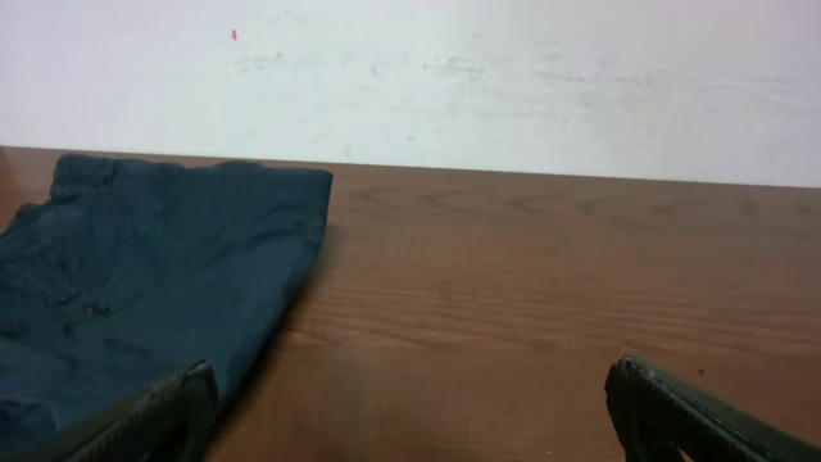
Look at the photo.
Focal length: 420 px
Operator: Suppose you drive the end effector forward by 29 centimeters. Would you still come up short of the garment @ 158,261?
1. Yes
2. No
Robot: 2
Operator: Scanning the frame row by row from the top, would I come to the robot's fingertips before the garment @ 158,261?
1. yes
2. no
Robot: 2
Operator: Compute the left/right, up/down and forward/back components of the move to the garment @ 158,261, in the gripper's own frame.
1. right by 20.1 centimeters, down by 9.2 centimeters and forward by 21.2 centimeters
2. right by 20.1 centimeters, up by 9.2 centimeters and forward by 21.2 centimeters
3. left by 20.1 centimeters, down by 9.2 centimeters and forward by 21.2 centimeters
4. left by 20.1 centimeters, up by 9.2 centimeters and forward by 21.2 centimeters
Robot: 3
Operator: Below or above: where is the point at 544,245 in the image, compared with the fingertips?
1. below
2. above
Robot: 2
